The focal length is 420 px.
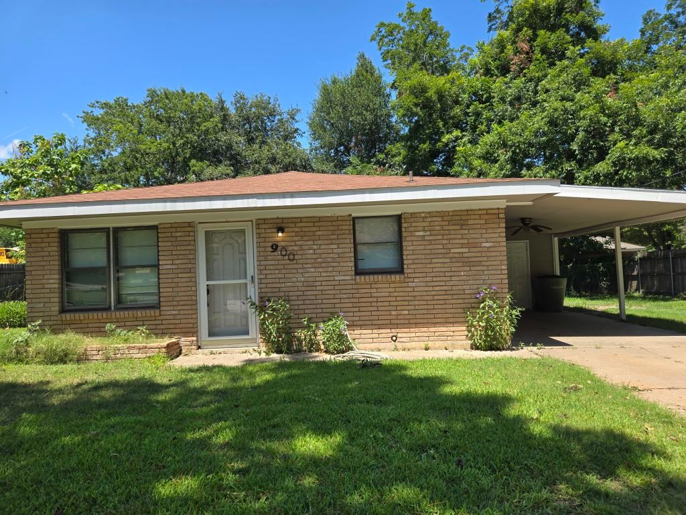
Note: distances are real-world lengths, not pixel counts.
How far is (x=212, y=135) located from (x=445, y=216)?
24552 millimetres

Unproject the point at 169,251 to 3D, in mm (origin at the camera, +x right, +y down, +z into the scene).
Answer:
(-3091, -113, 7477)

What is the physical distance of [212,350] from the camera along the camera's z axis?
24.6 feet

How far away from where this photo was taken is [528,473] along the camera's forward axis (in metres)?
2.84

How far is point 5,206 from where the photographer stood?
6809 millimetres

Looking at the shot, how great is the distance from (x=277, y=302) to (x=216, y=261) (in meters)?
1.46

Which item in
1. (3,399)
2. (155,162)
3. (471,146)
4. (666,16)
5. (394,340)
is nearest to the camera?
(3,399)

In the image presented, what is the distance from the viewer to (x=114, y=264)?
25.0 feet

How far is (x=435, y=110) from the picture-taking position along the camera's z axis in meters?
20.2

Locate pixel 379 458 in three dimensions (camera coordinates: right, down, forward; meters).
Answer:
(0.27, 1.47, 3.08)

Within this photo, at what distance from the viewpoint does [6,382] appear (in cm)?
545

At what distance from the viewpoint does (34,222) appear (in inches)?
290

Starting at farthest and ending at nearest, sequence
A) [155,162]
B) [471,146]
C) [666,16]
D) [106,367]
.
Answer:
[155,162]
[666,16]
[471,146]
[106,367]

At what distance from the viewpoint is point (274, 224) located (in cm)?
748

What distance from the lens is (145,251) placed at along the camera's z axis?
7672 mm

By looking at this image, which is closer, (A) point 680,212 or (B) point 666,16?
(A) point 680,212

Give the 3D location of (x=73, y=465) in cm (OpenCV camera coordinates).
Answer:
(-198, 152, 308)

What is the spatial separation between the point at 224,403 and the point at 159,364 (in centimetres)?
258

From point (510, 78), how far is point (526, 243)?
8.90 m

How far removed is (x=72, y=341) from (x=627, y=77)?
20345 millimetres

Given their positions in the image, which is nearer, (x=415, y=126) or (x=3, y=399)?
(x=3, y=399)

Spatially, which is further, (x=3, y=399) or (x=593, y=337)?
(x=593, y=337)

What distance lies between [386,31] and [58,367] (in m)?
23.8
